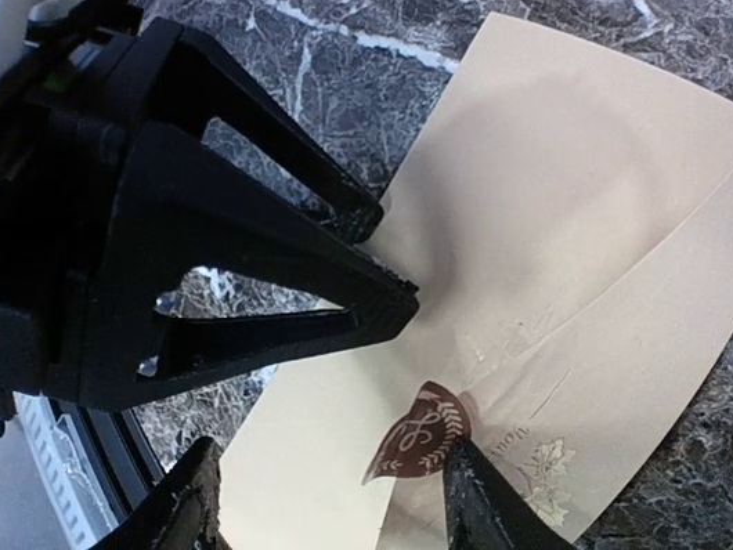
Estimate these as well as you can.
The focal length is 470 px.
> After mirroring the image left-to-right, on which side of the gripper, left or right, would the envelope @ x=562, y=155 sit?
left
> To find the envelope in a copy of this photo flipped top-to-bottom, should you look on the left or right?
right
